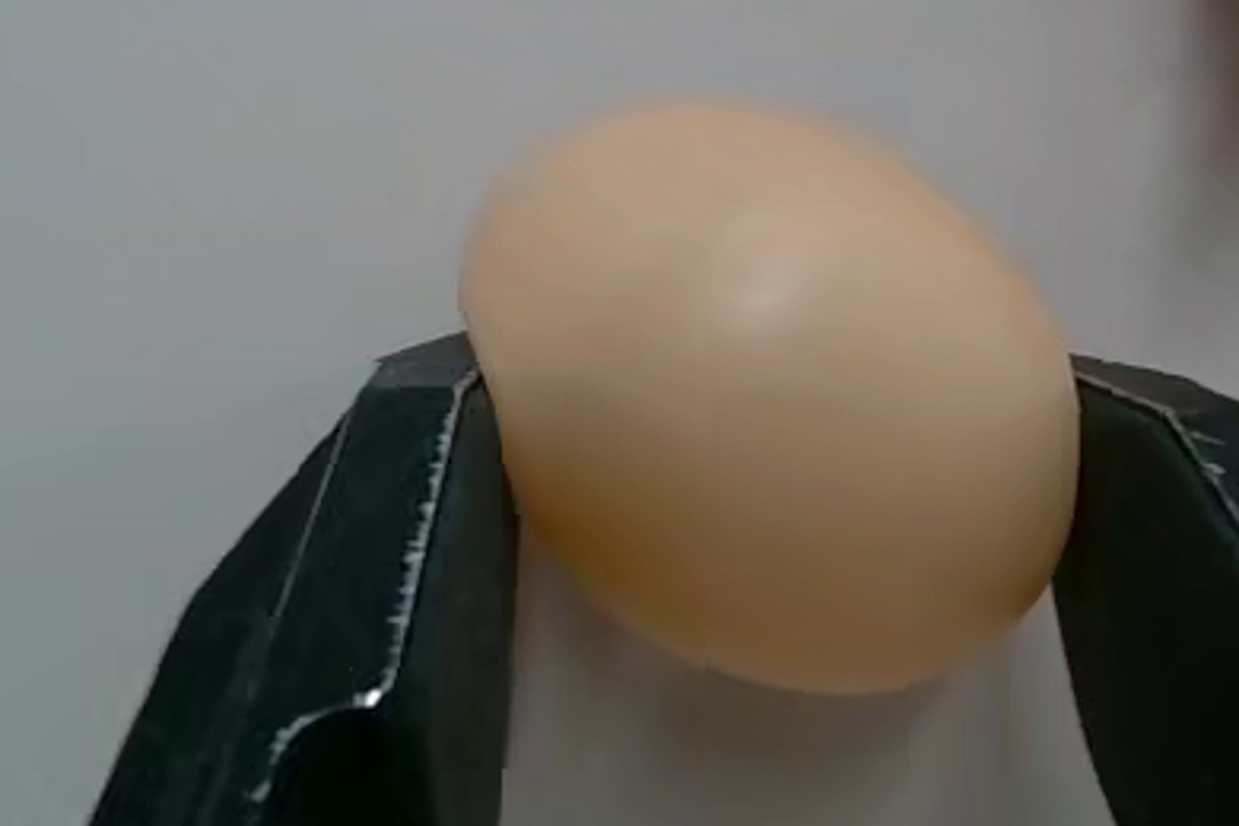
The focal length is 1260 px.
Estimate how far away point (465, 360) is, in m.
0.086
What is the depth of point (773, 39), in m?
0.108
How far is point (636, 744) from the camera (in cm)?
9.5
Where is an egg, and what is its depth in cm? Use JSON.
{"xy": [786, 405], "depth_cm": 7.6}
